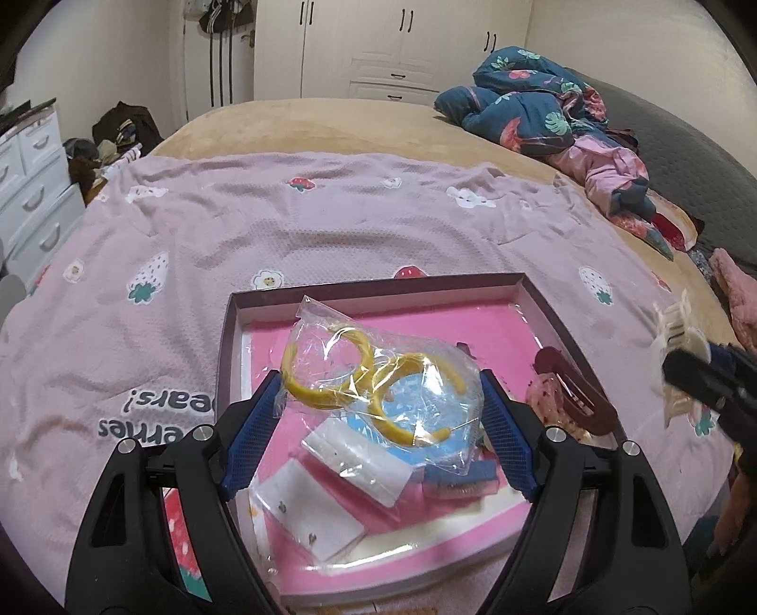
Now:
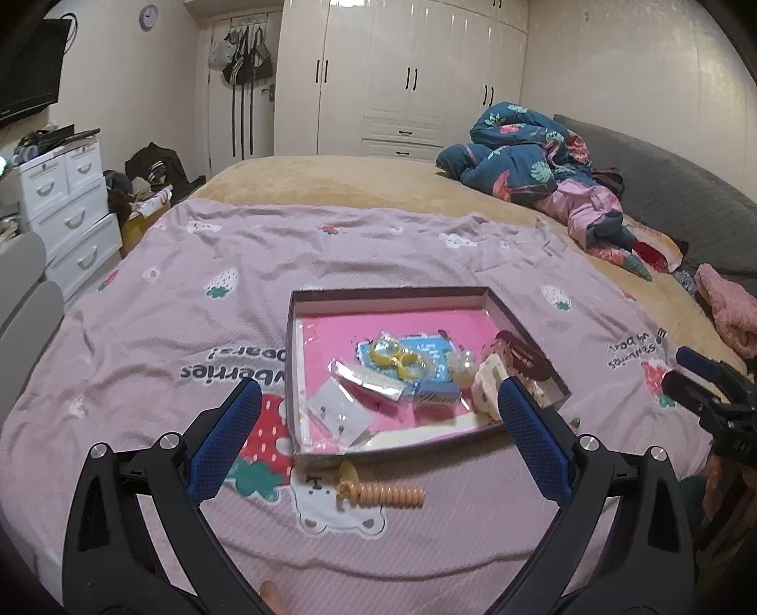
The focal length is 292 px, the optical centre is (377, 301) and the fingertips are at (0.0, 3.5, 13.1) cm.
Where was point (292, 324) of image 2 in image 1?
[231, 349]
